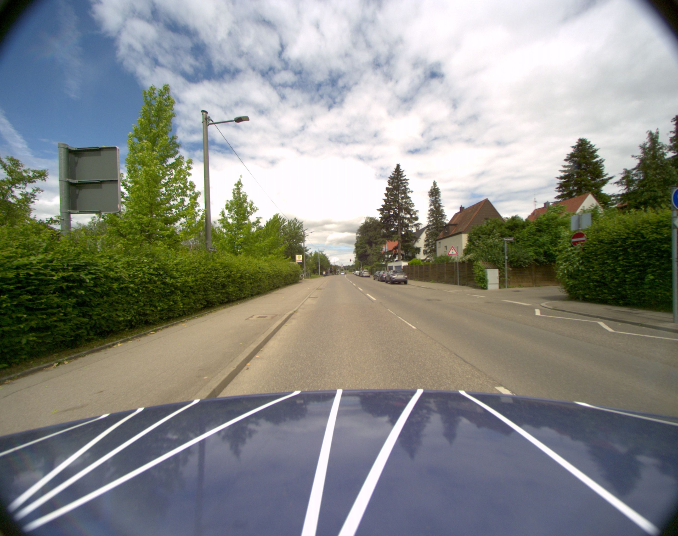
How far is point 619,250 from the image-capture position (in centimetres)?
805

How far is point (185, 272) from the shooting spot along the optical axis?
768 cm

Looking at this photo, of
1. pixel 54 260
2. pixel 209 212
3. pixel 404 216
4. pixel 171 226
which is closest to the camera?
pixel 54 260

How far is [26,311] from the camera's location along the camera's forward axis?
3.76 meters

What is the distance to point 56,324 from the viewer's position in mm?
4164

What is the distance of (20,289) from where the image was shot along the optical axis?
3683 mm

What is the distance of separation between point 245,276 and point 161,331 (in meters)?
6.10

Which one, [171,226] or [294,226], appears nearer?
[171,226]

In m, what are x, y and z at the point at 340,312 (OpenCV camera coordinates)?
(0.01, 1.70, 9.58)

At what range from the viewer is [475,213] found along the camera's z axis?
3584 cm

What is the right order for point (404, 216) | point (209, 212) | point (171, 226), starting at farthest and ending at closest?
point (404, 216) → point (209, 212) → point (171, 226)

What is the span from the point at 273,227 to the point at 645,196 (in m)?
31.3

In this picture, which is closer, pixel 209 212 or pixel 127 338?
pixel 127 338

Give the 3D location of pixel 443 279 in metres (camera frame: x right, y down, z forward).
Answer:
(9.71, 0.84, 22.36)

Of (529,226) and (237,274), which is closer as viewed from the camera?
(237,274)

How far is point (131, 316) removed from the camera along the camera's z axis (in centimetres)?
571

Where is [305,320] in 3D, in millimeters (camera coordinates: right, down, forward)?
(-1172, 1678, 8001)

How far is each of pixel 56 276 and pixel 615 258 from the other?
49.5 ft

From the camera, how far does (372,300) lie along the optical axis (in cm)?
1281

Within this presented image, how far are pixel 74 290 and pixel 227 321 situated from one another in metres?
3.68

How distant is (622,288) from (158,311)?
14478 millimetres

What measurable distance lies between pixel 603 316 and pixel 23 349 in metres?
14.3

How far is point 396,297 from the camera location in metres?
14.4
